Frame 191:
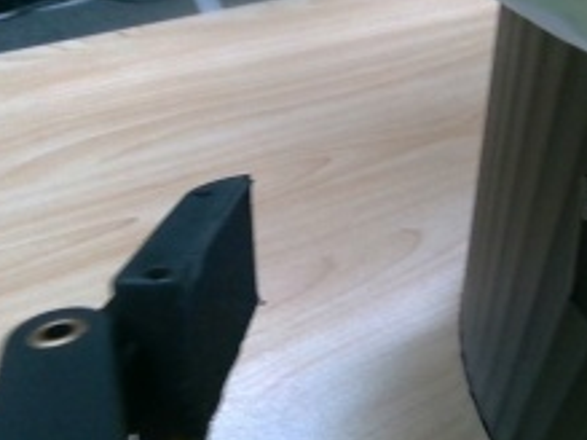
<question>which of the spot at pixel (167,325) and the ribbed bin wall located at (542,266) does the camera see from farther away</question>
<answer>ribbed bin wall located at (542,266)</answer>
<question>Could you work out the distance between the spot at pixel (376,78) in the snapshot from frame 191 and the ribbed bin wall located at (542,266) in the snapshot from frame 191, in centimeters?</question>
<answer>23.5</answer>
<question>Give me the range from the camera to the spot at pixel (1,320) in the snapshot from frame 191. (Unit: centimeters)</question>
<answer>24.6</answer>
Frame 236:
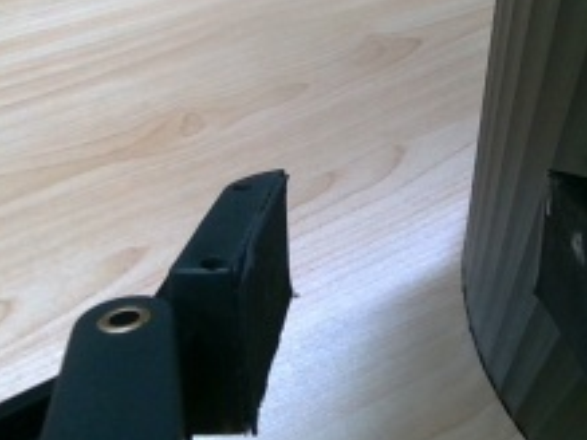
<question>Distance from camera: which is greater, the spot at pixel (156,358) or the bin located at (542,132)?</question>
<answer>bin located at (542,132)</answer>
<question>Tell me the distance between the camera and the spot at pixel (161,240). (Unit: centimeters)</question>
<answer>24.1</answer>
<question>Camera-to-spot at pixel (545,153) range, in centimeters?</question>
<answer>11.1</answer>
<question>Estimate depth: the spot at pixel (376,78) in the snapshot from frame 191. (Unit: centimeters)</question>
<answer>34.5</answer>
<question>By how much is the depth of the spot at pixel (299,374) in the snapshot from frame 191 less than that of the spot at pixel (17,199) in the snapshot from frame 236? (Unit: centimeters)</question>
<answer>3.9</answer>
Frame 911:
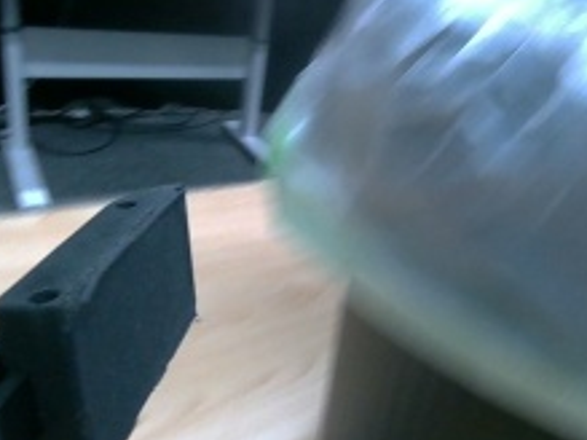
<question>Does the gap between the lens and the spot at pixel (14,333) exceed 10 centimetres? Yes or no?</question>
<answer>no</answer>
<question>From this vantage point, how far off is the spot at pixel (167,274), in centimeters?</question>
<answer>9.4</answer>
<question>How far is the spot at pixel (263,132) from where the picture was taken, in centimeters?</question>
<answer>224.7</answer>
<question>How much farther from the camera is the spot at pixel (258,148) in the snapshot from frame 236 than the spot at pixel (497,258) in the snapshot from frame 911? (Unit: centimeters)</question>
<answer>10.0</answer>
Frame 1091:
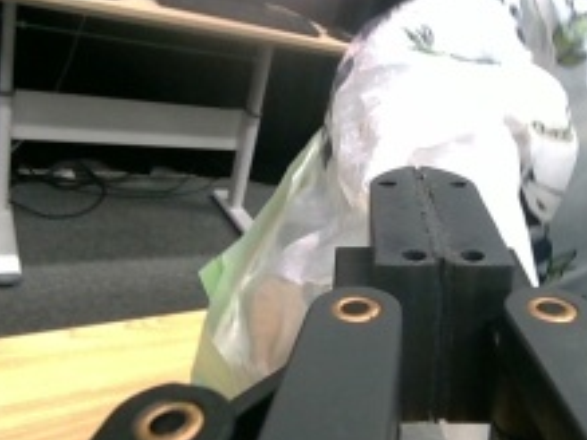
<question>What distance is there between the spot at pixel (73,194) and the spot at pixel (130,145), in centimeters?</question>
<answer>27.5</answer>
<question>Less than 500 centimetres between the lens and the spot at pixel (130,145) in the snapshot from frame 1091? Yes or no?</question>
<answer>yes</answer>
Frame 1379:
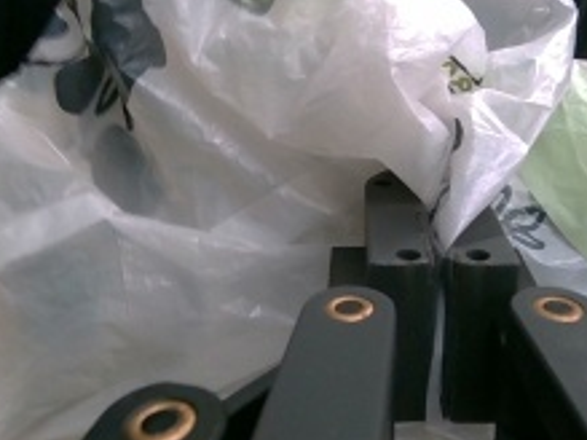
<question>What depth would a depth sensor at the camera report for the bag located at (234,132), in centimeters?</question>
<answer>11.7</answer>
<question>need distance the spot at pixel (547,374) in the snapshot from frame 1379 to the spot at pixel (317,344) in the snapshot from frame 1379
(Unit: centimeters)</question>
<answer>2.6</answer>
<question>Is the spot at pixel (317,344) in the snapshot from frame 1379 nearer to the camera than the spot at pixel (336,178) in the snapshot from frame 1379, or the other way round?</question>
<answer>spot at pixel (317,344) in the snapshot from frame 1379</answer>
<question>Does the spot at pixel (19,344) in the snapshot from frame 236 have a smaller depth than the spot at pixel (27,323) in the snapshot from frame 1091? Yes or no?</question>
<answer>yes</answer>
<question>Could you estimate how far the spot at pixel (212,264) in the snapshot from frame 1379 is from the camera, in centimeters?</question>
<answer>11.6</answer>
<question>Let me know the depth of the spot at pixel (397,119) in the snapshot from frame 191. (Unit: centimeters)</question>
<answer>31.8</answer>
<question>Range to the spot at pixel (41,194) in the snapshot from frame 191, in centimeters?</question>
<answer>29.5</answer>
